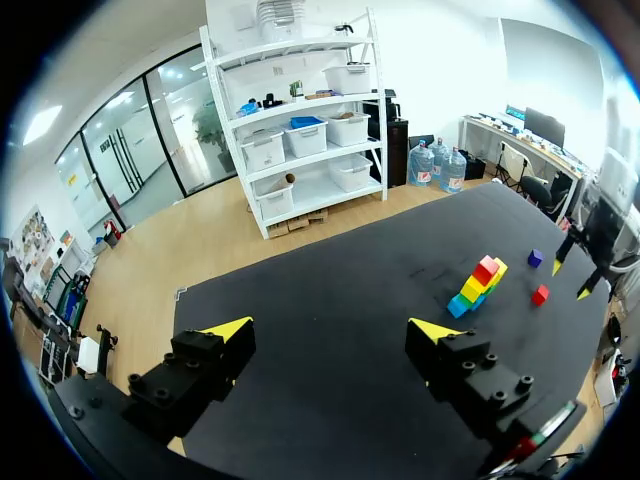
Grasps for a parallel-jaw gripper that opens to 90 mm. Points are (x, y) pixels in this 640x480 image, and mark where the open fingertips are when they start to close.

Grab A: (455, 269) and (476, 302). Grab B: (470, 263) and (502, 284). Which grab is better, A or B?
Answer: B

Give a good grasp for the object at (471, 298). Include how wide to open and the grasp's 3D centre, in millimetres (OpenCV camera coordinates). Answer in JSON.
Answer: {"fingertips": [[474, 260], [500, 289]], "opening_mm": 69, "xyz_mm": [252, 48, 264]}

